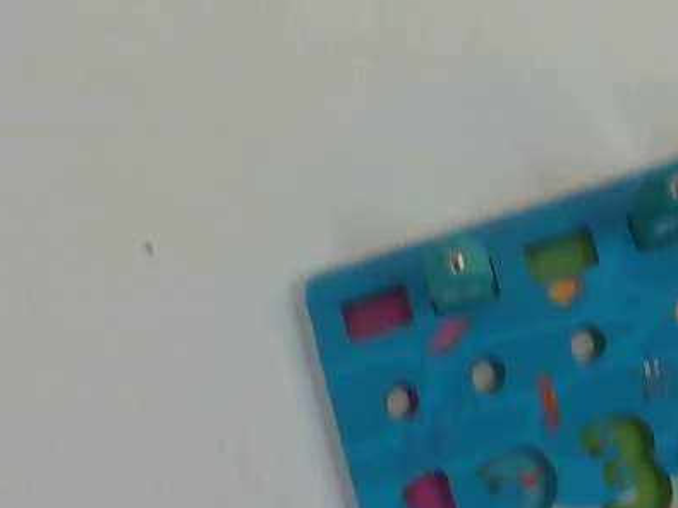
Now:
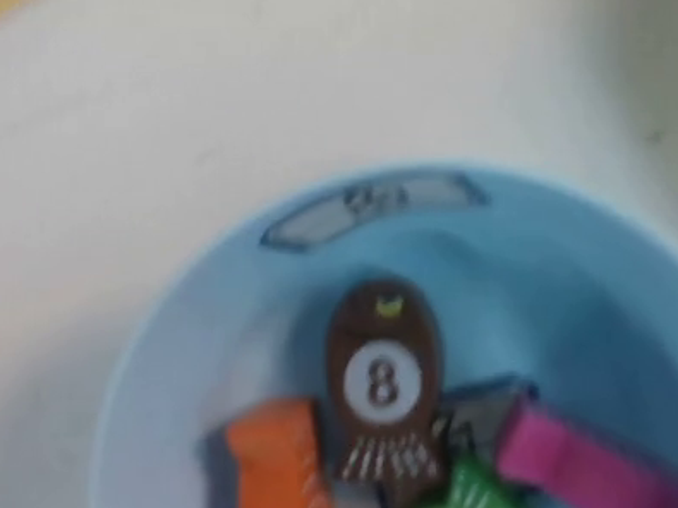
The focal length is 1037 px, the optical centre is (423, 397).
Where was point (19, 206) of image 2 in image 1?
out of view
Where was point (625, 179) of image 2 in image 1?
out of view
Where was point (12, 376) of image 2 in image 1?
out of view
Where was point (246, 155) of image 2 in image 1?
out of view
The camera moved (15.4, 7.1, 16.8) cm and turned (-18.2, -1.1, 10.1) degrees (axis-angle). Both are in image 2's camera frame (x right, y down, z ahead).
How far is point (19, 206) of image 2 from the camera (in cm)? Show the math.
Same point in image 1: out of view, so can't triangulate
Depth ≈ 21.2 cm
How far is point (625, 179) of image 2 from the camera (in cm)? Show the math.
Same point in image 1: out of view, so can't triangulate
Depth ≈ 20.5 cm
